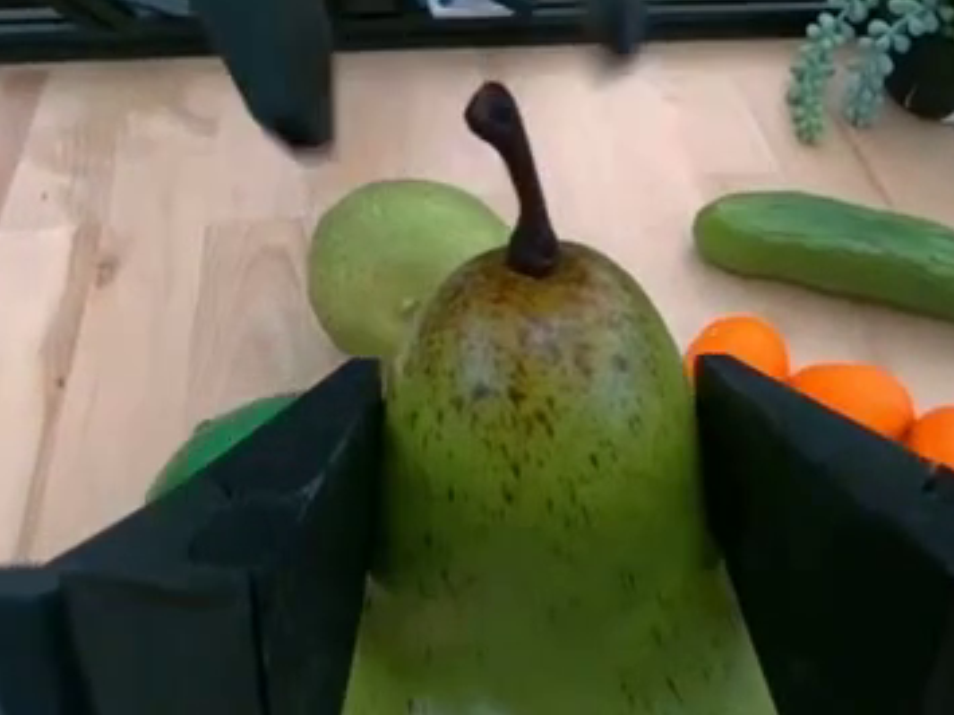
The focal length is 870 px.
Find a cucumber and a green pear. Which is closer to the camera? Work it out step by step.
Cucumber: pixel (855, 251), depth ≈ 35.4 cm
Green pear: pixel (549, 608), depth ≈ 8.4 cm
Depths: 8.4 < 35.4
Closer to the camera: green pear
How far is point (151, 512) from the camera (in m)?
0.07
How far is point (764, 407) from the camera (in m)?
0.09
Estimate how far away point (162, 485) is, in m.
0.25
